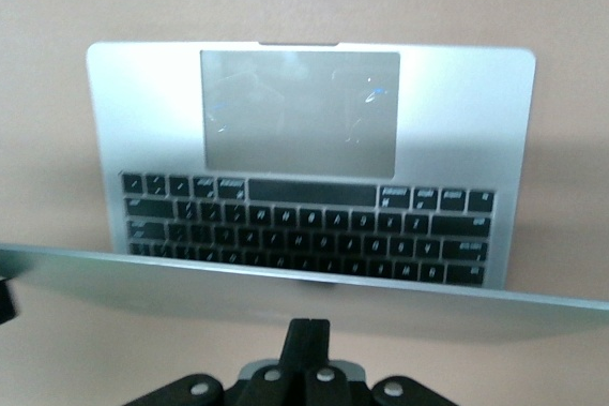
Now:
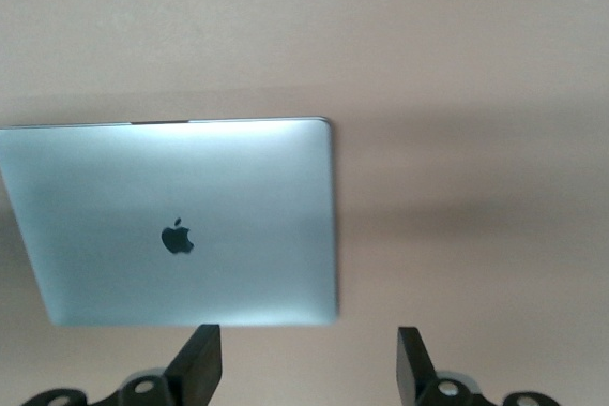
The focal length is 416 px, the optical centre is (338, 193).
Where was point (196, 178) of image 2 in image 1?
[333, 124]
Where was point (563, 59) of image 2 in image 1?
out of view
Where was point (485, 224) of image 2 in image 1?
out of view
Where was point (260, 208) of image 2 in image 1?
[414, 172]
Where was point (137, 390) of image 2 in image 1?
on the gripper
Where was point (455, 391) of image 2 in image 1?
on the gripper
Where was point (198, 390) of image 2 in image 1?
on the gripper
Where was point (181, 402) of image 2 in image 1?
on the gripper
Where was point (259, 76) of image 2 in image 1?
out of view
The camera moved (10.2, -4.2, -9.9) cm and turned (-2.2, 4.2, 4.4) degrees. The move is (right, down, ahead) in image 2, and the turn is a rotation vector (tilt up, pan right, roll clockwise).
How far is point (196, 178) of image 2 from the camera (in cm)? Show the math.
Match in image 1: (333, 124)
Lens distortion: small
With the camera's turn undone = (333, 124) rotated by (2.2, -4.2, -4.4) degrees = (296, 109)
Shift in x = 296 - 196 = 100 px
Pixels from centre = 296 - 338 = -42 px
Depth = (focal length * move right - pixels from centre * move ahead) / shift = (416 * 10.2 - (-42) * (-9.9)) / 100 = (4243.2 - 415.8) / 100 = 3827.4 / 100 = 38.3 cm
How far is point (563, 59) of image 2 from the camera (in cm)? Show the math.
Match in image 1: out of view, so can't triangulate
Depth by eye ≈ 35.2 cm
